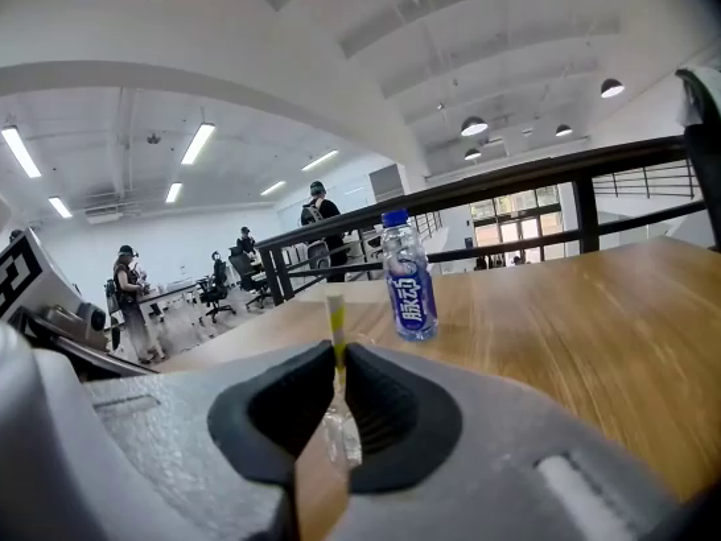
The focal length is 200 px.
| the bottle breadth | 6.6 cm |
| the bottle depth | 27.5 cm |
